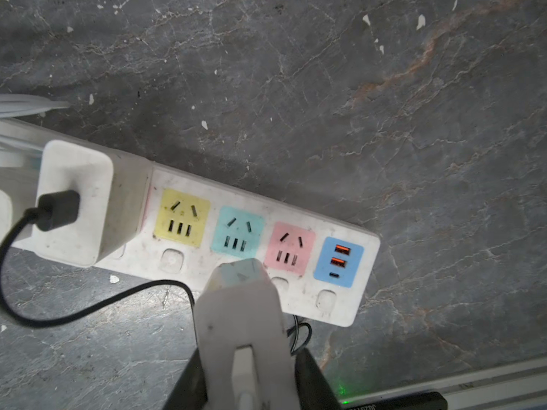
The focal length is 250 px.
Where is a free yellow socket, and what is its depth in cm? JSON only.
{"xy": [184, 210], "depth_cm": 18.0}
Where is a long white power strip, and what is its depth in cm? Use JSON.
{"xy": [209, 224], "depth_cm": 18.3}
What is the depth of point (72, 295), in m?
0.209
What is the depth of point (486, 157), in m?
0.232
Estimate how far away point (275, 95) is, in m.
0.202
